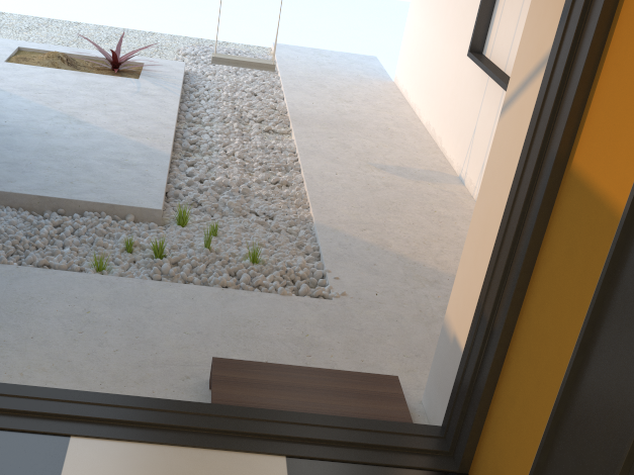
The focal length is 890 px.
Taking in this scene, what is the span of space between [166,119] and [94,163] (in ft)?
3.57

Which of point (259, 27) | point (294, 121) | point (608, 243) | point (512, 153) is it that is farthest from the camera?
point (259, 27)

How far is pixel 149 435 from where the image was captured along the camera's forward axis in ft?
8.81

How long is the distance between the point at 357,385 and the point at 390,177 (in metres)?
2.81

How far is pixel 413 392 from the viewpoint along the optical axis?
3.46 meters

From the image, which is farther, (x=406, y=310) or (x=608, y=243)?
(x=406, y=310)

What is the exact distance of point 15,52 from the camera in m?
7.15

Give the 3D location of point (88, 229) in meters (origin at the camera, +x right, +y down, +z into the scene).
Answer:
(-1.14, -0.04, 4.40)

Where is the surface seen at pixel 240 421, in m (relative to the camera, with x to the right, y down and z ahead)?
(-0.25, 0.59, 2.82)

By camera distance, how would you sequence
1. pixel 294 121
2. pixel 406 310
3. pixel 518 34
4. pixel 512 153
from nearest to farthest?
pixel 512 153 → pixel 406 310 → pixel 518 34 → pixel 294 121

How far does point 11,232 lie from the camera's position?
416 centimetres

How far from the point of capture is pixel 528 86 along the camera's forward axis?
2781 mm

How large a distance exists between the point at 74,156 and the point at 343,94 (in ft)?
10.4

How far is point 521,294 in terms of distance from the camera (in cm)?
257

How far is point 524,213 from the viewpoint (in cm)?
255

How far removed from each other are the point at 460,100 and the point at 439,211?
1.21m

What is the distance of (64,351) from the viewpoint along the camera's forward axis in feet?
10.8

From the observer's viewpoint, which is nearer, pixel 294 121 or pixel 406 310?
pixel 406 310

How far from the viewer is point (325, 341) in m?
3.72

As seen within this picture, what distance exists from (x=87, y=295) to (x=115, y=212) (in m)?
0.92

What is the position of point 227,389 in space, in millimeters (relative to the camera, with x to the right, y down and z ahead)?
(-313, 529, 3068)

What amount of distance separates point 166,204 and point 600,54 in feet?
9.77

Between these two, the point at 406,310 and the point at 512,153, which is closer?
the point at 512,153
